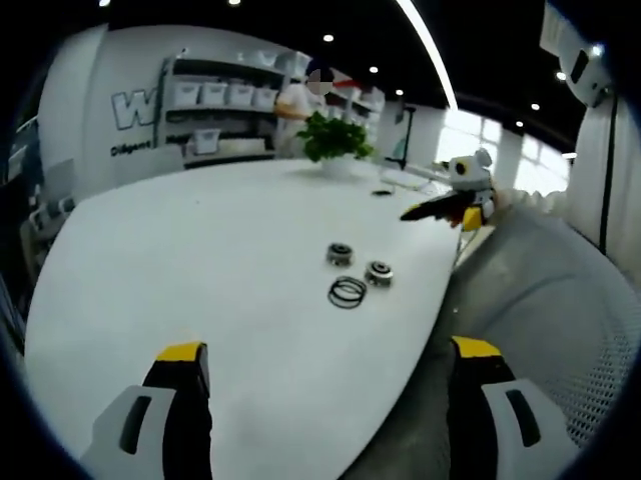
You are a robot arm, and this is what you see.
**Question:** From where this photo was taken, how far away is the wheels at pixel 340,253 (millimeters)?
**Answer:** Maybe 325 millimeters.

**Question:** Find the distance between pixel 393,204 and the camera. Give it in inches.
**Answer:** Somewhere near 27.1 inches.

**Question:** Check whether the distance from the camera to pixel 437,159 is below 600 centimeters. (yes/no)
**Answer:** yes

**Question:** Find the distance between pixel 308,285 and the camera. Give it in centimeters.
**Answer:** The camera is 27.6 centimeters from pixel 308,285.

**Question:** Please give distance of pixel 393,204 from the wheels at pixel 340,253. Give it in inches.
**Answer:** 17.5 inches or so.

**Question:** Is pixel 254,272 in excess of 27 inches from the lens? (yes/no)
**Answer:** no

